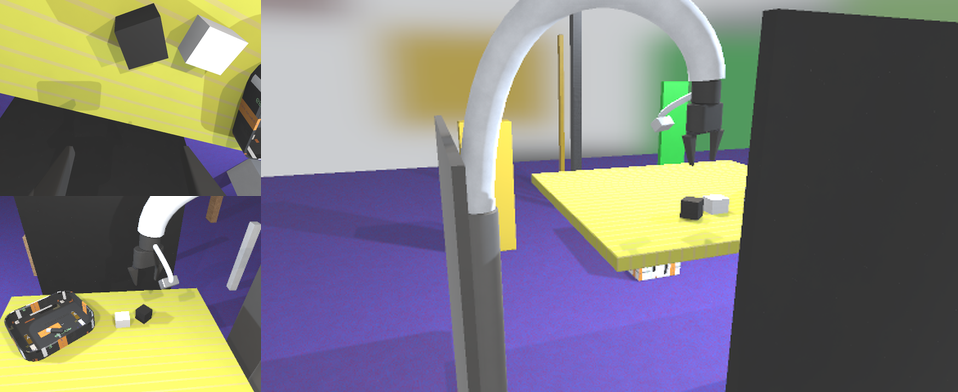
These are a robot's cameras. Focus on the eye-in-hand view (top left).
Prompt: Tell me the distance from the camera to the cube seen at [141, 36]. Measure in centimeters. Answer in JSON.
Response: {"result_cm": 15.8}

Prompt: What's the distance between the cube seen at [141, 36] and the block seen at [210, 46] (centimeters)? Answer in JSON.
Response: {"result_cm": 7.3}

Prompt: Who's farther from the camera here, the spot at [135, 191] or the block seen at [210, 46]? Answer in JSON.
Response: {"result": "spot at [135, 191]"}

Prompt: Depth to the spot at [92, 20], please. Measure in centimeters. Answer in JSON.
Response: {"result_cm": 18.8}

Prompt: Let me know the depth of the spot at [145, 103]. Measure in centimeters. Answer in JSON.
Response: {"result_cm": 27.6}

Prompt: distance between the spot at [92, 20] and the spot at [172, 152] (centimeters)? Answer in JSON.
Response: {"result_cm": 71.5}

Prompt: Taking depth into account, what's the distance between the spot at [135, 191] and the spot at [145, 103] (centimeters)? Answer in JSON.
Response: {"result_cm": 43.9}

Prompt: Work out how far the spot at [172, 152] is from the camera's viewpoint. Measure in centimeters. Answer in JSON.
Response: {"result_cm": 77.8}

